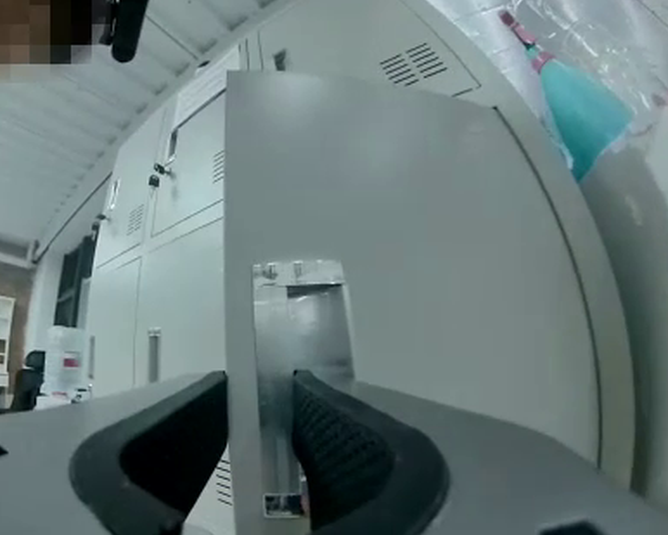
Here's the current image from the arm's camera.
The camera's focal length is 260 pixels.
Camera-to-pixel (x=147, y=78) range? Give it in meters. 1.177
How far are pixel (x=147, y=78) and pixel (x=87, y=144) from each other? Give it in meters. 0.923
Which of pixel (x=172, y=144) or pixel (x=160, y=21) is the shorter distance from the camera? pixel (x=172, y=144)
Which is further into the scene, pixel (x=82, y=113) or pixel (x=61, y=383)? pixel (x=82, y=113)
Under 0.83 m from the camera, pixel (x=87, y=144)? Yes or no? no
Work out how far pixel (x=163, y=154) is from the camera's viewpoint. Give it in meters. 0.461
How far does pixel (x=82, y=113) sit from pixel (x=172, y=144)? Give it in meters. 1.843
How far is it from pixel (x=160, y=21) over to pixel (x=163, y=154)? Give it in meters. 1.331
